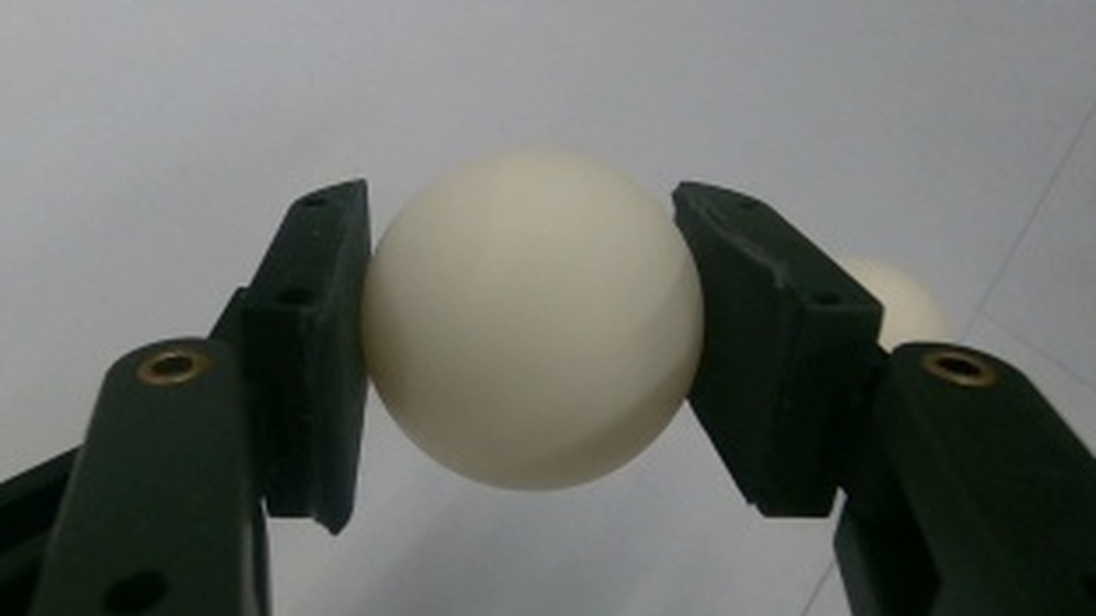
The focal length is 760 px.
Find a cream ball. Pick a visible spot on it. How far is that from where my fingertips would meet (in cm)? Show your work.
Where the fingertips would meet: at (505, 279), depth ≈ 10.8 cm
Cream ball: at (533, 316), depth ≈ 8.8 cm
Forward = object depth - fingertip depth = 8.8 - 10.8 = -2.0 cm
Right of the fingertips ≈ 0.2 cm
Down from the fingertips ≈ 0.5 cm
Distance = sqrt(forward^2 + right^2 + down^2) = sqrt((-2.0)^2 + 0.2^2 + 0.5^2) = 2.1 cm
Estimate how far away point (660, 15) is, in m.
0.259
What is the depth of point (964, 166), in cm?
24.2
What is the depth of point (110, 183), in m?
0.191
